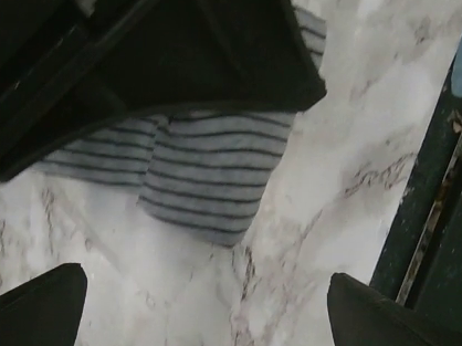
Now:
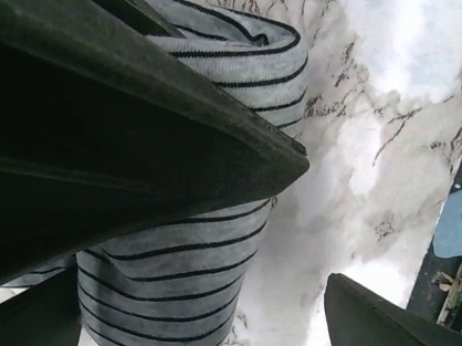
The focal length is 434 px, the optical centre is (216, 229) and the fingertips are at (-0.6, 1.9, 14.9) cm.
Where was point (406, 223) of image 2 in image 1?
[438, 32]
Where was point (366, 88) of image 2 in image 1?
out of view
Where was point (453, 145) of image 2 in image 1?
out of view
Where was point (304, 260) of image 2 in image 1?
[358, 52]
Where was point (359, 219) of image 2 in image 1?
[404, 20]
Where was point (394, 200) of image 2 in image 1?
[431, 7]
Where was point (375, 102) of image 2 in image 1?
out of view
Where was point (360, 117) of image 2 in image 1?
out of view
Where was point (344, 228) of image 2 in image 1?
[392, 27]
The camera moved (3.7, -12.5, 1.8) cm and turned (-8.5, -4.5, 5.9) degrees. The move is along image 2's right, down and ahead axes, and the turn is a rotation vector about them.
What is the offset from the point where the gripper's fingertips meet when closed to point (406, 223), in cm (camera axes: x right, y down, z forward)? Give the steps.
Same point in image 1: (438, 32)
Lens distortion: small
Without the rotation = (438, 32) rotated by (8.5, 4.5, -5.9) degrees = (478, -91)
Parallax in y = -91 - 223 = -314 px
Pixels from centre = -91 - 229 = -320 px
Depth = (focal length * move down - pixels from centre * move ahead) / parallax = (434 * (-12.5) - (-320) * 1.8) / (-314) = (-5425 - (-576)) / (-314) = -4849 / (-314) = 15.4 cm
Right of the camera = (x - centre x) * depth / focal length = (406 - 216) * 15.4 / 434 = 6.7 cm
Down from the camera = (y - centre y) * depth / focal length = (223 - 229) * 15.4 / 434 = -0.2 cm
Offset = (right, down, depth) - fingertips = (6.7, -0.2, 15.4) - (-0.6, 1.9, 14.9) = (7.3, -2.1, 0.5) cm
Between the fingers? no
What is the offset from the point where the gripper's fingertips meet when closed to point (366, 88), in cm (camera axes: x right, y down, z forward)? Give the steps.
Same point in image 1: out of view, so can't triangulate
Depth ~ 13.0 cm
Right of the camera = (x - centre x) * depth / focal length = (366 - 216) * 13.0 / 434 = 4.5 cm
Down from the camera = (y - centre y) * depth / focal length = (88 - 229) * 13.0 / 434 = -4.2 cm
Offset = (right, down, depth) - fingertips = (4.5, -4.2, 13.0) - (-0.6, 1.9, 14.9) = (5.1, -6.1, -1.9) cm
Between the fingers? no
